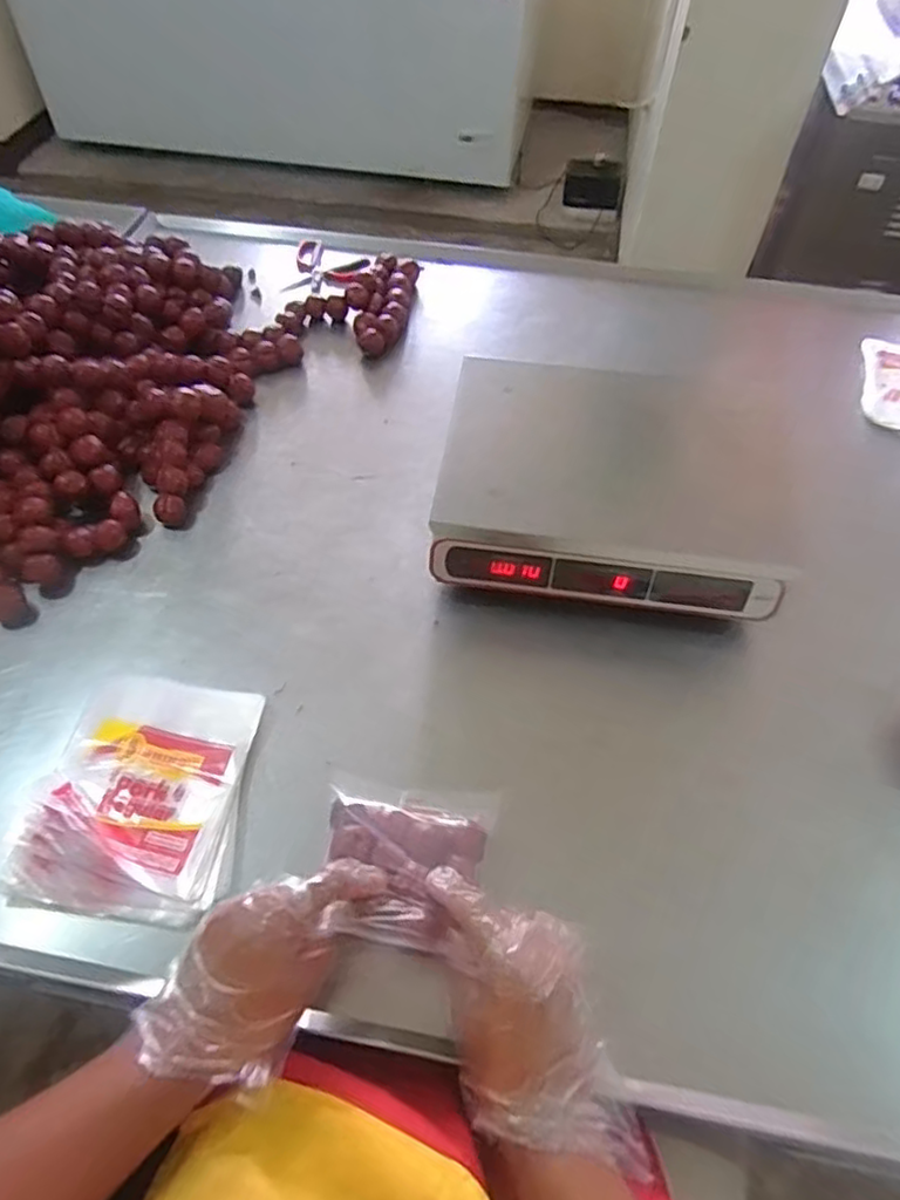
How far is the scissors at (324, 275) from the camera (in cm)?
110.9
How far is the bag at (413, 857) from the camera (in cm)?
59.0
